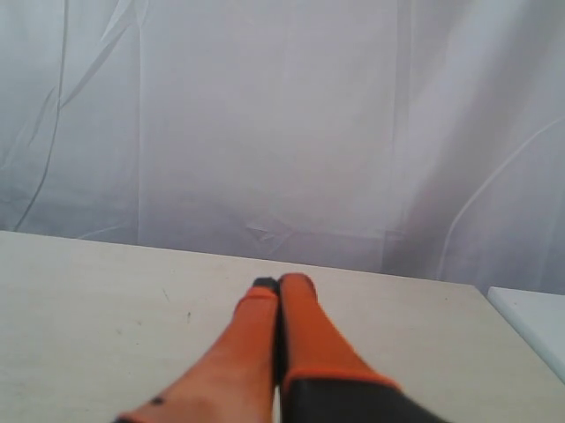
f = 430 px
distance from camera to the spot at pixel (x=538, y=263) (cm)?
84.6 cm.
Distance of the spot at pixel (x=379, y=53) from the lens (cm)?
74.5 cm.
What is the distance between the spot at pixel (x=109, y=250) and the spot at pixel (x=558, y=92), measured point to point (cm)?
79.2 cm.
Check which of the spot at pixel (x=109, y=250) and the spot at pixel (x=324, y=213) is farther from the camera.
The spot at pixel (x=324, y=213).
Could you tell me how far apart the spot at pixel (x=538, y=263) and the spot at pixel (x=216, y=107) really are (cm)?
67.8 cm.
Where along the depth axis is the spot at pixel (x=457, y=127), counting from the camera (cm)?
77.8 cm.
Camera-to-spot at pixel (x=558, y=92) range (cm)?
75.9 cm.
